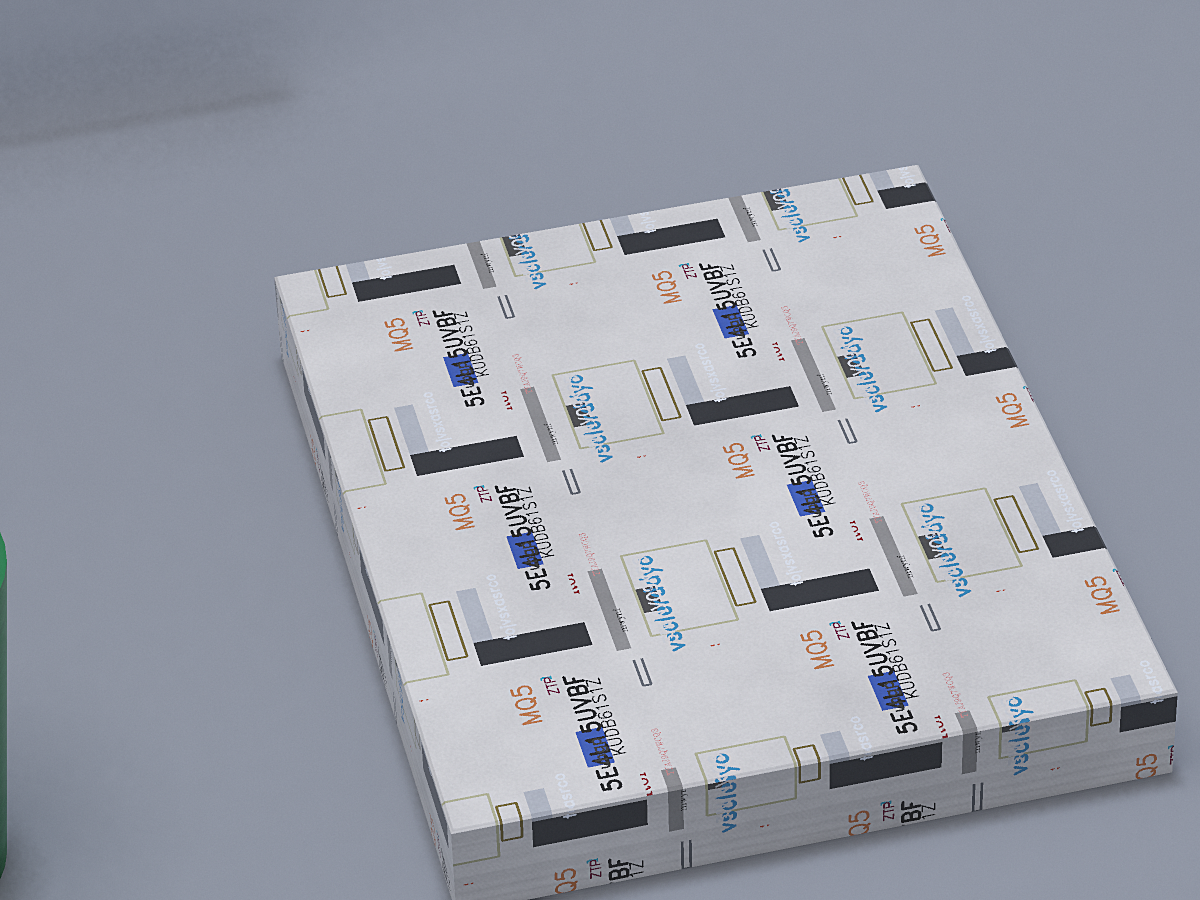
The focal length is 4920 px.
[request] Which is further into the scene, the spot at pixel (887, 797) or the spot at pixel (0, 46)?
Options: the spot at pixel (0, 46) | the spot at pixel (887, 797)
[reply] the spot at pixel (0, 46)
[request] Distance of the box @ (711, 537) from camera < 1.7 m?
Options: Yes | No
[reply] Yes
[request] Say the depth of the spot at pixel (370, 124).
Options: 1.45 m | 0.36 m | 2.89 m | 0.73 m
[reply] 1.45 m
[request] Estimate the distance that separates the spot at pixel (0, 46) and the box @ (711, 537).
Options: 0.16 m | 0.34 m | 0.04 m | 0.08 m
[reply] 0.34 m
